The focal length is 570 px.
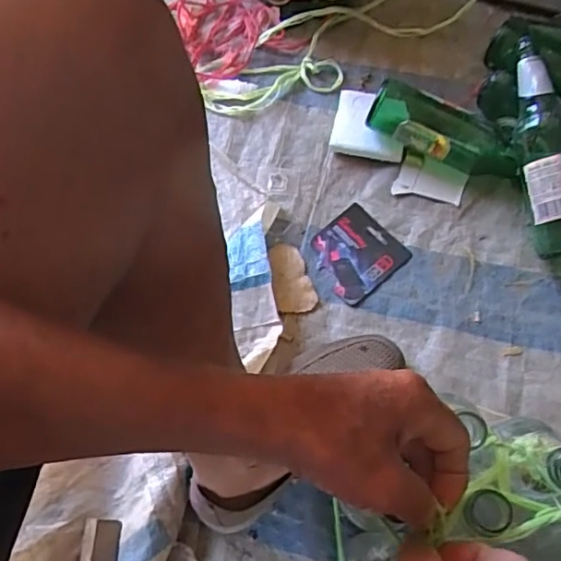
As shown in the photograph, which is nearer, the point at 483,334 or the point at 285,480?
the point at 285,480

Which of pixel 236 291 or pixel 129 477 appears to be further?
pixel 236 291

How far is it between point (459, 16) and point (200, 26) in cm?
41.9

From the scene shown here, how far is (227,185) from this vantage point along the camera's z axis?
780 millimetres

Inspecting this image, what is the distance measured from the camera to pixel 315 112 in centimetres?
84.4

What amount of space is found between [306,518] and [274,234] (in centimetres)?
34.1

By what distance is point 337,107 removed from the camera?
840 mm

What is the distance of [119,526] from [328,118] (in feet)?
1.962

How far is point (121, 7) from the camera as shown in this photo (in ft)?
0.767

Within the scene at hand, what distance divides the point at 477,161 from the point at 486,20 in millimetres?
297

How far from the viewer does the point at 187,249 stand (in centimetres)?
32.2

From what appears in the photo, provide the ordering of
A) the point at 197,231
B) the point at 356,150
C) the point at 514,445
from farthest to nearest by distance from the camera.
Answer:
the point at 356,150
the point at 514,445
the point at 197,231

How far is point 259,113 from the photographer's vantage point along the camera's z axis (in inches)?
33.03

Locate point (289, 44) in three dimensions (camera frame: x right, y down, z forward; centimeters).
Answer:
(1.4, -37.8, 91.0)

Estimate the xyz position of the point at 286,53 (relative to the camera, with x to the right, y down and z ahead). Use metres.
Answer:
(0.010, -0.362, 0.904)

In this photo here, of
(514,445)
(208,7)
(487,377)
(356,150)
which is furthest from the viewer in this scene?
(208,7)

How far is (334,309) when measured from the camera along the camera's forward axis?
2.286ft

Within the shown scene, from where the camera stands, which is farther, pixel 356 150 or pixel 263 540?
pixel 356 150

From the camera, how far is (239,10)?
927 millimetres

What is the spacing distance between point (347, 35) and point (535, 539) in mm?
777

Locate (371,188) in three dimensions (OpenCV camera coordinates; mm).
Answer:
(124, -125, 773)

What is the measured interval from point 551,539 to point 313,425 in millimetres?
232

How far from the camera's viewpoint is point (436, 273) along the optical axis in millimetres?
718
